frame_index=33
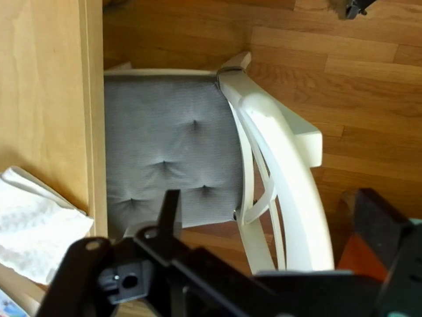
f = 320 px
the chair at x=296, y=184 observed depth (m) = 0.287
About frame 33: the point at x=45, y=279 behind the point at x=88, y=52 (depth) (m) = 0.085
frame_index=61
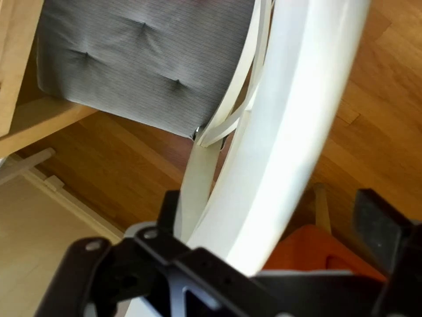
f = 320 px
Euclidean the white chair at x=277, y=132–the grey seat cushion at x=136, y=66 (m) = 0.564
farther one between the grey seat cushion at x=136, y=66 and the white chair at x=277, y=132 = grey seat cushion
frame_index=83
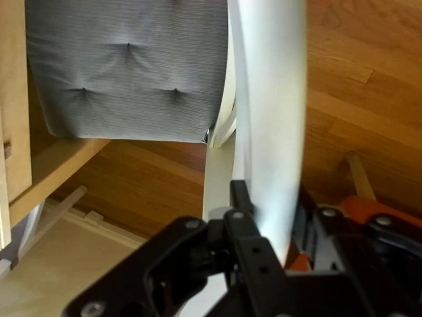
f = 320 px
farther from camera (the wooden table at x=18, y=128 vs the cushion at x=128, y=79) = cushion
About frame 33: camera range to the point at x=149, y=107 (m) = 0.738
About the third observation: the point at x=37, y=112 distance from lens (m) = 0.717
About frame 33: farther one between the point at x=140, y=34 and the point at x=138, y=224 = point at x=140, y=34
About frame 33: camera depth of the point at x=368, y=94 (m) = 1.144
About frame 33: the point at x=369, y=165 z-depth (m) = 1.247
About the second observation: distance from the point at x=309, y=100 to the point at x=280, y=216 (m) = 0.055
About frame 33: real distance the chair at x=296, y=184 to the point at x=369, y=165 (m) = 1.099
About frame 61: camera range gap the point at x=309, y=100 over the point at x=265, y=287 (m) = 0.042
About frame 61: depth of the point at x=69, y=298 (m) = 0.085
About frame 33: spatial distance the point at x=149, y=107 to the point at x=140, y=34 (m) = 0.558
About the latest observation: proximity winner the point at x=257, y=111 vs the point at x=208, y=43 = point at x=257, y=111
